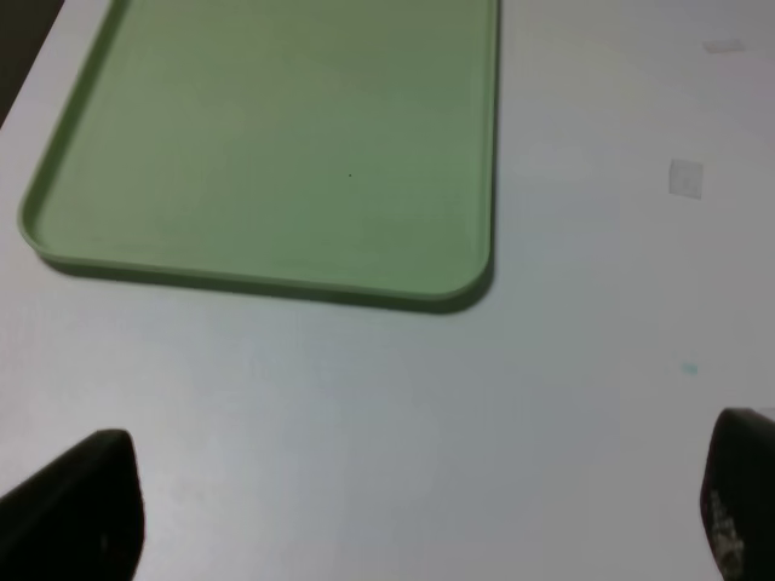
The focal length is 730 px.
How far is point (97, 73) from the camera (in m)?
0.47
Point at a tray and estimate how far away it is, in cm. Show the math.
Location: (292, 148)
Opposite edges: (49, 145), (492, 155)
Span in pixels = √((492 - 49)² + (155 - 145)²) = 443 px
Actual span ≈ 26.5 cm
Distance = focal length × actual span / span in pixels = 730 × 26.5 / 443 = 43.7 cm
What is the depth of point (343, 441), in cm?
36.1
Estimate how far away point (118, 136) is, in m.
0.45
